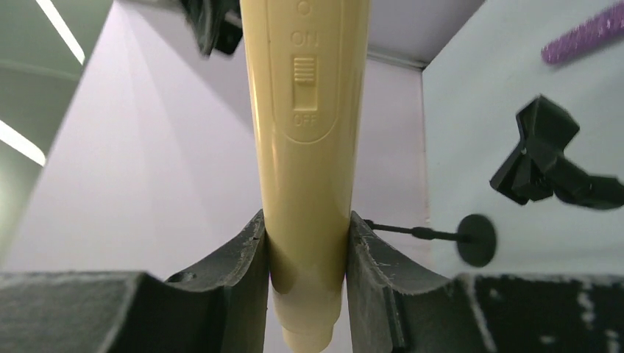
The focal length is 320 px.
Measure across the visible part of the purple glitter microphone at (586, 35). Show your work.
Actual size ≈ 4.1 cm
Opposite edges: (580, 25), (593, 48)
Size in the image = √((593 − 580)² + (48 − 25)²) = 26 px
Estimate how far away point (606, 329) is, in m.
0.031
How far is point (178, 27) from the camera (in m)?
0.885
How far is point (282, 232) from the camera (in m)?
0.108
